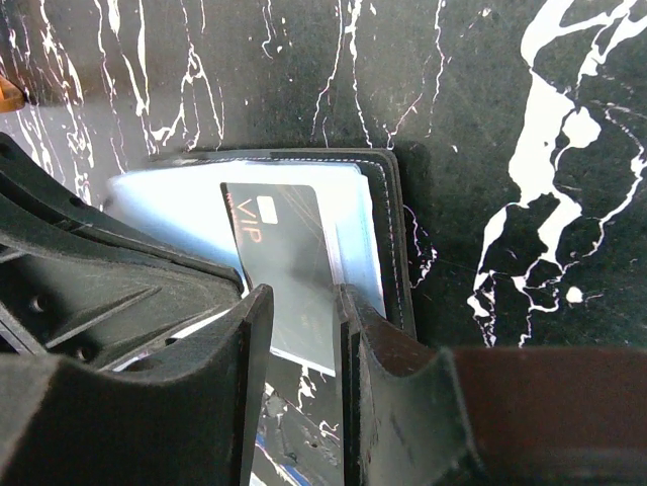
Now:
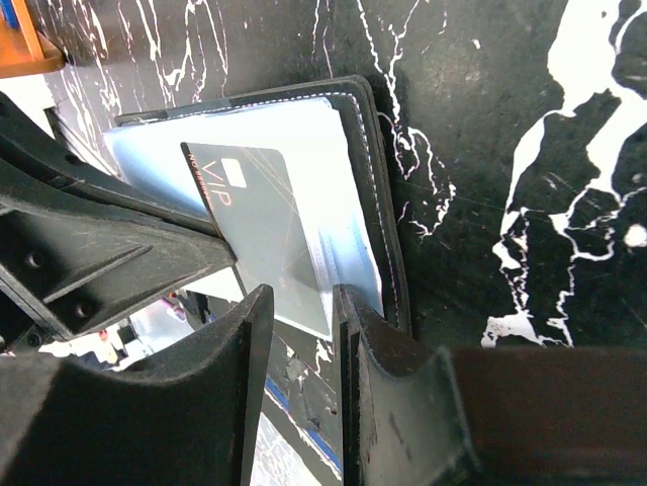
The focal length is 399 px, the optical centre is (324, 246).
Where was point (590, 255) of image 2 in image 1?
[542, 308]
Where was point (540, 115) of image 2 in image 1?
[503, 205]
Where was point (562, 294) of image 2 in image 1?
[522, 336]
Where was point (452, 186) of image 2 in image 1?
[434, 251]
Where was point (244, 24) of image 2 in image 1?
[244, 101]
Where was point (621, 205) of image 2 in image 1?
[563, 272]
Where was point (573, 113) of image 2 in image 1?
[527, 206]
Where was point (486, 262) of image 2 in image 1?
[462, 311]
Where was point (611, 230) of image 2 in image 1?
[556, 290]
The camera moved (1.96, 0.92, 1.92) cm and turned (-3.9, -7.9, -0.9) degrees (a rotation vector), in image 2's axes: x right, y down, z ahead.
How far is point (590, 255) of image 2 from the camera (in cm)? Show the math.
Same point in image 1: (542, 308)
Lens distortion: small
Corrected for the turn = (542, 308) rotated by (3.9, 7.9, 0.9) degrees = (616, 289)
Shift in y = 289 − 255 = 34 px
Pixels from centre = 289 − 246 = 43 px
Depth = (focal length × move down − pixels from centre × move ahead) / shift = (399 × 0.92 − 43 × 1.92) / 34 = (367.08 − 82.56) / 34 = 284.52 / 34 = 8.4 cm
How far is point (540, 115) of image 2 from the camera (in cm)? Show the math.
Same point in image 1: (503, 205)
Lens distortion: small
Corrected for the turn = (503, 205) rotated by (3.9, 7.9, 0.9) degrees = (577, 177)
Shift in y = 177 − 115 = 62 px
Pixels from centre = 177 − 246 = -69 px
Depth = (focal length × move down − pixels from centre × move ahead) / shift = (399 × 0.92 − (-69) × 1.92) / 62 = (367.08 − (-132.48)) / 62 = 499.56 / 62 = 8.1 cm
